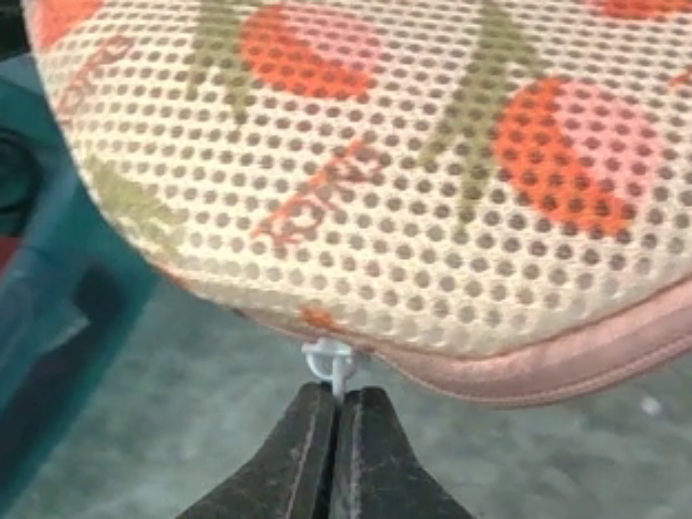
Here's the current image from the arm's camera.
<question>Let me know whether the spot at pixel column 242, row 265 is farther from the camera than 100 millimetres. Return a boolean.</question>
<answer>True</answer>
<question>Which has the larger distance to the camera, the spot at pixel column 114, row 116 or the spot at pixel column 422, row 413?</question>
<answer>The spot at pixel column 422, row 413</answer>
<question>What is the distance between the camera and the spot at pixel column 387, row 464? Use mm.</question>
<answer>105 millimetres</answer>
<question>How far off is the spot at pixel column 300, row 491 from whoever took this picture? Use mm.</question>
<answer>97 millimetres</answer>
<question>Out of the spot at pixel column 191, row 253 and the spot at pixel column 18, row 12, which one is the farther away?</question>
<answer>The spot at pixel column 18, row 12</answer>
